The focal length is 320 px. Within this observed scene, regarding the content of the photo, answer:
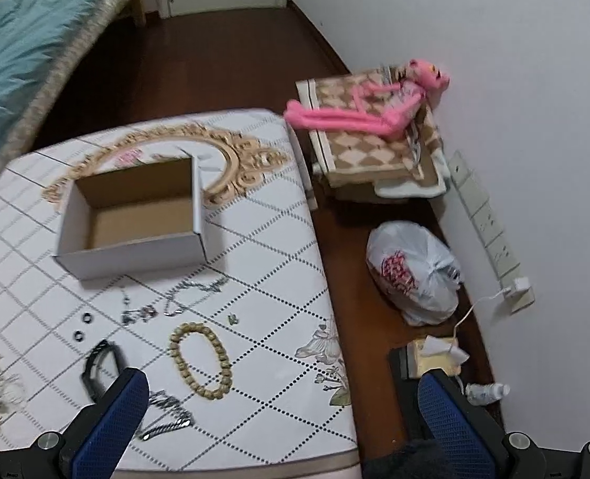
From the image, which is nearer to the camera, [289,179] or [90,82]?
[289,179]

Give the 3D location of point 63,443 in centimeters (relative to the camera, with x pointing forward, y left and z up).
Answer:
(5.6, 6.1, -5.2)

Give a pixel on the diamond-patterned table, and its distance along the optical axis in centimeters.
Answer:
(275, 289), 37.7 centimeters

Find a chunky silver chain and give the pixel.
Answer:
(167, 417)

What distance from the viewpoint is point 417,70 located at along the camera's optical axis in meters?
0.756

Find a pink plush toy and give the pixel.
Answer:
(392,124)

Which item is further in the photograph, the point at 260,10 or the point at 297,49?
the point at 260,10

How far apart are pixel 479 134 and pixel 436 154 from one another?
0.165m

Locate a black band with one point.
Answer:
(102, 365)

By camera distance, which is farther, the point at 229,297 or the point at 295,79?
the point at 295,79

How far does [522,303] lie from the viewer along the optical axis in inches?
23.80

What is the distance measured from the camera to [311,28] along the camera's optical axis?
5.583 ft

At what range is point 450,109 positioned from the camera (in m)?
0.775

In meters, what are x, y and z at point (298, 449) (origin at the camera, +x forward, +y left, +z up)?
(0.284, -0.005, -0.215)

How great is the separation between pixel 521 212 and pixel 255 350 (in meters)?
0.636

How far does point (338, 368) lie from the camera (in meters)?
0.338

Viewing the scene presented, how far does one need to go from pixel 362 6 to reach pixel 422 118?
67.1cm

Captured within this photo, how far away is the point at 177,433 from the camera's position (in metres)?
0.277

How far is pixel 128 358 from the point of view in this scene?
12.29 inches

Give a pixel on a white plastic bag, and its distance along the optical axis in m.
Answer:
(414, 271), 0.714 m

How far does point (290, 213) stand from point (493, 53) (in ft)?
2.077

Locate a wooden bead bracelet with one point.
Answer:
(201,359)

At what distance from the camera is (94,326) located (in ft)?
1.067
